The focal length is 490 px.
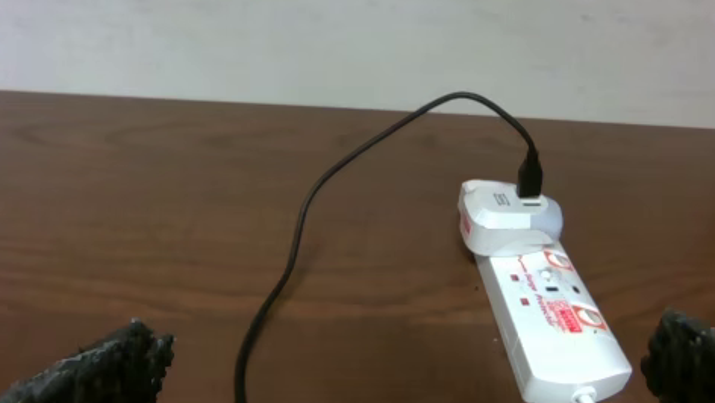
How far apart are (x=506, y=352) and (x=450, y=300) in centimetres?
5.4

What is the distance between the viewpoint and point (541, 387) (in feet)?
0.881

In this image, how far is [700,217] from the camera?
44.5 cm

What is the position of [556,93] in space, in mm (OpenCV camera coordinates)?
(251, -136, 598)

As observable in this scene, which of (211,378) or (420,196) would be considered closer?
(211,378)

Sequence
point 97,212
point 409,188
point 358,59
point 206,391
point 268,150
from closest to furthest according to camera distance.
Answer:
point 206,391 < point 97,212 < point 409,188 < point 268,150 < point 358,59

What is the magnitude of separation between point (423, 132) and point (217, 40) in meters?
0.261

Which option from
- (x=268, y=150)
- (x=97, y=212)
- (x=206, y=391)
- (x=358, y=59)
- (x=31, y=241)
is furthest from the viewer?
(x=358, y=59)

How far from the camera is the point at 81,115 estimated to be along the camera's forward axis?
569 mm

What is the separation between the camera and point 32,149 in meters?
0.501

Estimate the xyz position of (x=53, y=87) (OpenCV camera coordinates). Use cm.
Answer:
(-36.2, -13.7, 60.6)

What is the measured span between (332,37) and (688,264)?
42.6cm

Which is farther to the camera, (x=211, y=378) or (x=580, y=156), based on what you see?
(x=580, y=156)

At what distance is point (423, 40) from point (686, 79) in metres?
0.340

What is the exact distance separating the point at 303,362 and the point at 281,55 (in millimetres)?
392

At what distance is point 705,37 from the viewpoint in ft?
1.818

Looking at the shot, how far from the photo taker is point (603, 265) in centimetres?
38.3

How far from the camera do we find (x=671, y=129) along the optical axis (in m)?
0.613

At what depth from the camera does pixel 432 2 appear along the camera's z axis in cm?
54.3

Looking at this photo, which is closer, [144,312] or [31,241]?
[144,312]

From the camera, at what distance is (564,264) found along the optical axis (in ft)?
1.123

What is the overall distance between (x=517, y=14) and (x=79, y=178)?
48.5cm

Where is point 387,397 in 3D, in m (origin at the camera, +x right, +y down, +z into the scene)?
(0.017, 0.111, 0.280)
